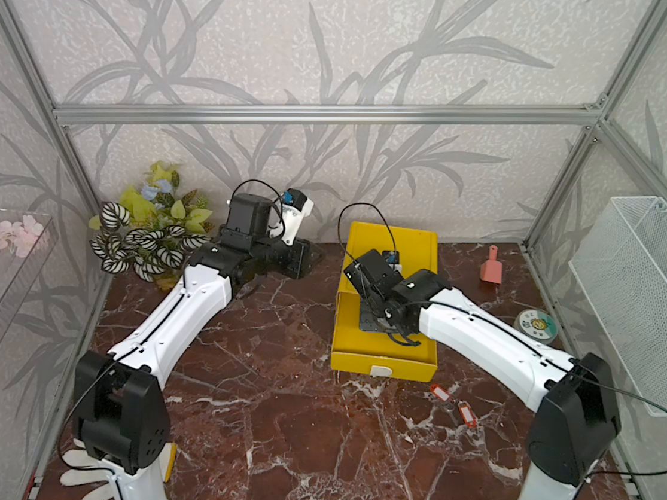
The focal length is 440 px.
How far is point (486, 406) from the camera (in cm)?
93.3
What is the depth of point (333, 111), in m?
0.969
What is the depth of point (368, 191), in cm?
115.1
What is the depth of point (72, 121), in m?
0.956
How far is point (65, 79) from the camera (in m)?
0.912
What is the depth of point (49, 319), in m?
0.991
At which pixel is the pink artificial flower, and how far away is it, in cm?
(21, 237), 78.2 cm
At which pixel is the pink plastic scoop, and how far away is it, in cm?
(491, 270), 115.6 cm
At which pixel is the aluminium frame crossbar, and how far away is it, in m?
(65, 116), 0.952 m
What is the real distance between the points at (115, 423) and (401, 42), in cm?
83.9
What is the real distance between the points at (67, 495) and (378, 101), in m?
1.009
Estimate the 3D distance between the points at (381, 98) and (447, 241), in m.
0.473
